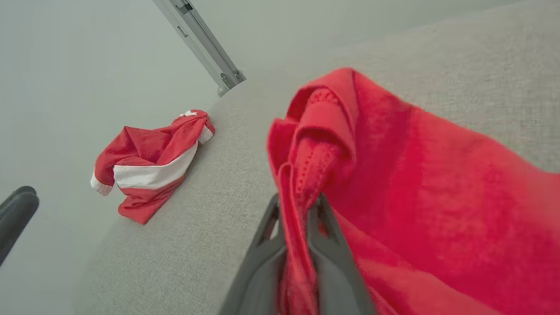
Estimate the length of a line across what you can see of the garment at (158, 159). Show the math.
Actual span ~ 10.1 cm
Endpoints: (124, 127), (181, 180)
Span in pixels = sqrt((181 - 124)**2 + (180 - 127)**2) = 78 px
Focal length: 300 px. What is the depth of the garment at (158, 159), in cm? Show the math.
Distance = focal length * actual span / span in pixels = 300 * 10.1 / 78 = 38.8 cm
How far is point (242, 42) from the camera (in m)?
1.021
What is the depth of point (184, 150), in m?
0.402
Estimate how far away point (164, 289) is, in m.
0.297
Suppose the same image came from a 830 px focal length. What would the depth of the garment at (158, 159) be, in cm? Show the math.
Distance = focal length * actual span / span in pixels = 830 * 10.1 / 78 = 107.5 cm
